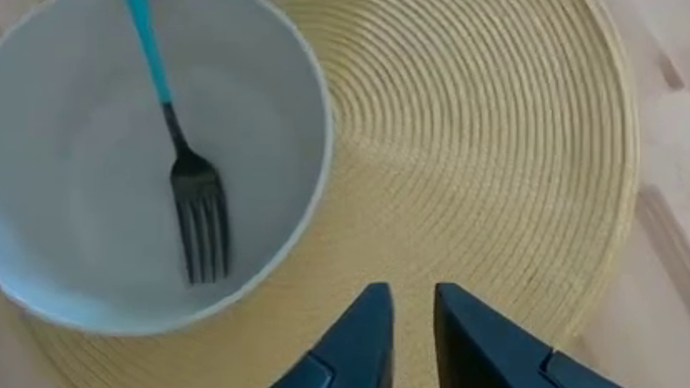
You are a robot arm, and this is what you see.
Say the depth of the spot at [475, 167]. Tell me briefly. -> 29.6 centimeters or so.
20 centimeters — is the spot at [562, 137] closer than that to the camera? Return a boolean. -> False
Say how far the spot at [344, 65] is from the spot at [107, 152]. Tell me briefly. -> About 14.1 centimeters.
How far away does the spot at [344, 65] sit from the point where this was shot? Tell me briefly. -> Looks like 31.5 centimeters.
I want to know how far the spot at [615, 165] is from the camera. Tell me briefly. -> 28.8 centimeters from the camera.
Where along the depth axis is the spot at [50, 267], counting from the camera? Tell me briefly. -> Maybe 27.6 centimeters.
